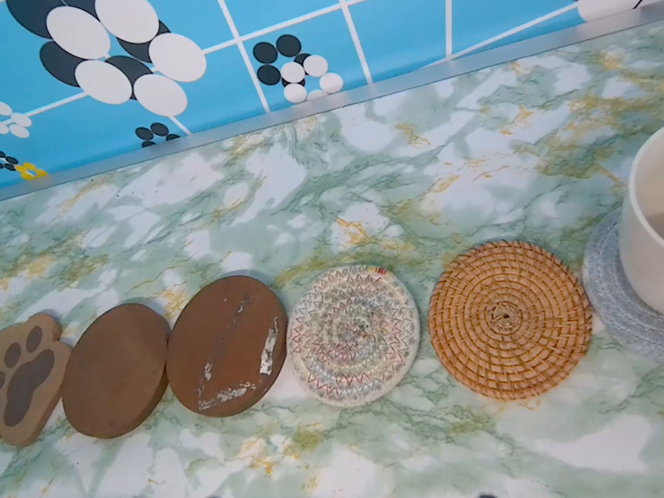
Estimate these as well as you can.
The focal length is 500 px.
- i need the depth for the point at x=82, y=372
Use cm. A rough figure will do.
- 45 cm.
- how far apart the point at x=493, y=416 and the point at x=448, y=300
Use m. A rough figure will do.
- Best guess: 0.08 m.
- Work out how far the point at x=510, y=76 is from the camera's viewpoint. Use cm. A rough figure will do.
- About 43 cm from the camera.
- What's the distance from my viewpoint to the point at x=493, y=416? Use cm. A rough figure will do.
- Roughly 32 cm from the viewpoint.
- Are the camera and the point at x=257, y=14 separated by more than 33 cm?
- yes
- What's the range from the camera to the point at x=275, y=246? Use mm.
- 444 mm or so.
